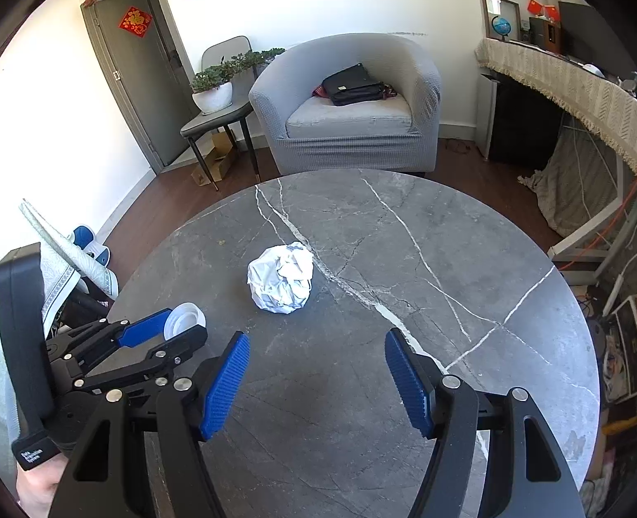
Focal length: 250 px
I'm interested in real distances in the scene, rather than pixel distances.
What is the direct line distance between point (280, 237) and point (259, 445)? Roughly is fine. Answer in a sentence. The distance of point (280, 237) from point (259, 445) is about 176 millimetres.
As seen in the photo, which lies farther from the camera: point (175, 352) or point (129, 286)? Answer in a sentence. Of point (175, 352) and point (129, 286), the one sitting further away is point (129, 286).
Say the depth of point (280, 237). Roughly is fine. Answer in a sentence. From where the picture was taken, point (280, 237) is about 234 millimetres away.
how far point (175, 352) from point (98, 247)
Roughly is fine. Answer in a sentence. From point (175, 352) to point (98, 247) it is 1818 millimetres.
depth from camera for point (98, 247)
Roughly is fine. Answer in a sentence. The range from the camera to point (98, 247) is 1257 millimetres.
